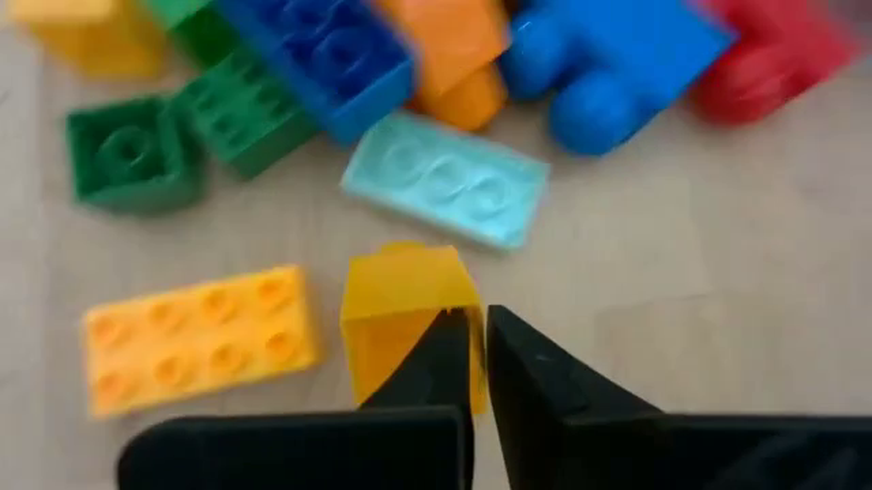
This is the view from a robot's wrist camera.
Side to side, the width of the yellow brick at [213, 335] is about 3 centimetres.
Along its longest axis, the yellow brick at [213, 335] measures 6 centimetres.
